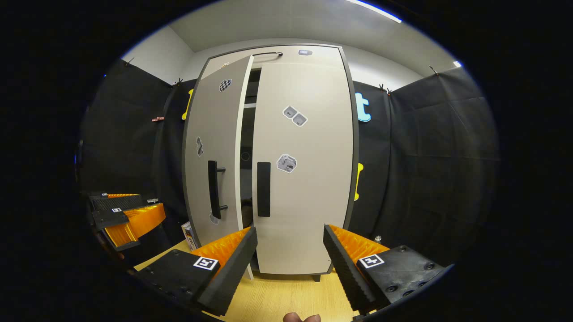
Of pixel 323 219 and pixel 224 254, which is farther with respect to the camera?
pixel 323 219

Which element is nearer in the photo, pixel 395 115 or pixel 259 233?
pixel 259 233

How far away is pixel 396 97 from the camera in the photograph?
835mm

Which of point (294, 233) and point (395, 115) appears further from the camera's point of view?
point (395, 115)

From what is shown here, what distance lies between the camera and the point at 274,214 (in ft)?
1.157

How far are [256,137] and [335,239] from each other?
1.012 ft

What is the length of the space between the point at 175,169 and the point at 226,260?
937mm

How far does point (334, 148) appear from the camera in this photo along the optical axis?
341mm

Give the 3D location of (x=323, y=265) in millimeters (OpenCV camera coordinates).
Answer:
(124, 390, 362)

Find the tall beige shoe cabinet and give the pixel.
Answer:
[313,53]

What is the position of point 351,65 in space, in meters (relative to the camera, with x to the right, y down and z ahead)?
(0.620, -1.084, 0.960)

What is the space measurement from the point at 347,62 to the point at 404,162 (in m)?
0.876

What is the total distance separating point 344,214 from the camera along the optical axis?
0.347 meters

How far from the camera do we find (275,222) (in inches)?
13.97

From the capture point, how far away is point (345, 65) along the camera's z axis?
1.092ft

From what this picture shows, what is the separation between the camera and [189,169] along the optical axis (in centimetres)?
35.1

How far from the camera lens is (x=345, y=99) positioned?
0.335 meters

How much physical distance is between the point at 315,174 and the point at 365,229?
3.383 feet
